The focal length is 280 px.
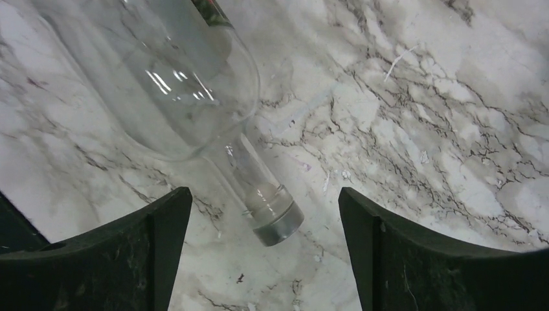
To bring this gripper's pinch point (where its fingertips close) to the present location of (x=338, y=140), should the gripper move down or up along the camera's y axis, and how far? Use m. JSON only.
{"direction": "up", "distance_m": 0.033}

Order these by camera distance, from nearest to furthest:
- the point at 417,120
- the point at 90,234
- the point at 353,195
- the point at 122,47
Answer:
1. the point at 90,234
2. the point at 353,195
3. the point at 122,47
4. the point at 417,120

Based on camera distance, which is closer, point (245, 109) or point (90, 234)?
point (90, 234)

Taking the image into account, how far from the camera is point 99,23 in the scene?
21.3cm

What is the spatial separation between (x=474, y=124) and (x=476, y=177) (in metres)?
0.05

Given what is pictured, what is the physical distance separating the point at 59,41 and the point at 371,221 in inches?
10.03

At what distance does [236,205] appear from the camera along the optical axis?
227 mm

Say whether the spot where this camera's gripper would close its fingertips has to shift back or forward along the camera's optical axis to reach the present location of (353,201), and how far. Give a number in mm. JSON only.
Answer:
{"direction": "back", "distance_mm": 25}

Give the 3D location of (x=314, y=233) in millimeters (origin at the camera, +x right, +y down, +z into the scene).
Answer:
(32, 63, 232)

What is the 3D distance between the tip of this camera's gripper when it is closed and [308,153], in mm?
88

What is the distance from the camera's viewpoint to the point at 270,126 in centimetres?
22.6

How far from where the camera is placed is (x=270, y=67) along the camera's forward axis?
224 millimetres

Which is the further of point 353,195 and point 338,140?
point 338,140

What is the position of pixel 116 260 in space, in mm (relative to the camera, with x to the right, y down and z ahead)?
(-45, 30, 79)

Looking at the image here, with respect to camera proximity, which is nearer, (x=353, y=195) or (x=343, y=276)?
(x=353, y=195)

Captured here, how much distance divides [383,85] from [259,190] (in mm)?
133

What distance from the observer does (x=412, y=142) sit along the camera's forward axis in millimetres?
234

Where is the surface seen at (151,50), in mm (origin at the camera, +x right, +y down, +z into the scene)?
(-95, -81, 212)

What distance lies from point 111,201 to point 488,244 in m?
0.32

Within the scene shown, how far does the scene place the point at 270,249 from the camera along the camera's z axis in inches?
9.05

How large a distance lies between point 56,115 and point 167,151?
89 millimetres

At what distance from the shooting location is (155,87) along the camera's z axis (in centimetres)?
21.3

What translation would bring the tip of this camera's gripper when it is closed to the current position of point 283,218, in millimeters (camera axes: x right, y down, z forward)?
(11, 25, 53)

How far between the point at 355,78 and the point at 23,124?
262 mm

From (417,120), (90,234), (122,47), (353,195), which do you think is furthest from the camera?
(417,120)

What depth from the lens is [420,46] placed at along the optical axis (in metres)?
0.23

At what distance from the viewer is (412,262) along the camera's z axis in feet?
0.23
